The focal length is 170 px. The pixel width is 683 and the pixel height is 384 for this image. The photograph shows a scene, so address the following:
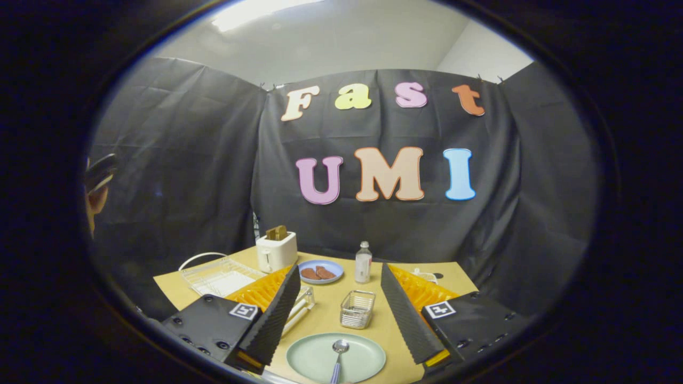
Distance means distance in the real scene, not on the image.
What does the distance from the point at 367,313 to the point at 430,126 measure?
103.7 centimetres

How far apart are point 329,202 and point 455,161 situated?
75.5 centimetres

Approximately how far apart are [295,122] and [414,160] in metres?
0.847

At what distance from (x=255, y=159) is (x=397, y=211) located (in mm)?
1088

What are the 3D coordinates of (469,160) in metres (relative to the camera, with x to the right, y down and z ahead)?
(0.682, -0.243, 0.758)

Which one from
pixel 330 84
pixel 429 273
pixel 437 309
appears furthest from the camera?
pixel 330 84

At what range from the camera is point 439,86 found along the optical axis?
804 millimetres

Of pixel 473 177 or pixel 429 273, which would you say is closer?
pixel 429 273

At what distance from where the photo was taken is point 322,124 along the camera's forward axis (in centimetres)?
103.0

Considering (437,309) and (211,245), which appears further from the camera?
(211,245)

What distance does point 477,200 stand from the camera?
0.718m

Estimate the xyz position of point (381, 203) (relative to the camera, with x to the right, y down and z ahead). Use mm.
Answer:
(193, 27, 896)

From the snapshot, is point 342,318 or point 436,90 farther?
point 436,90

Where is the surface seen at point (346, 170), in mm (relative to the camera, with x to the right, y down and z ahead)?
(11, -182, 960)

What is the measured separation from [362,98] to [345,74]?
0.367 meters

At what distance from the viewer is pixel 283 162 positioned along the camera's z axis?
110.6 cm

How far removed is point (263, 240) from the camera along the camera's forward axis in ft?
2.154

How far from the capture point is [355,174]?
3.098 feet

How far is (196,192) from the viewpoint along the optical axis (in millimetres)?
757

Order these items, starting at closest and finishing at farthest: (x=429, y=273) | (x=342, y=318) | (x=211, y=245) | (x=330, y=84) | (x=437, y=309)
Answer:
(x=437, y=309)
(x=342, y=318)
(x=429, y=273)
(x=211, y=245)
(x=330, y=84)

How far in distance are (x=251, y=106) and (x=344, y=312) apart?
1580 mm

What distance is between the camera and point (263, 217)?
44.63 inches

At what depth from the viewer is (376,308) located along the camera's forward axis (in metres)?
0.446
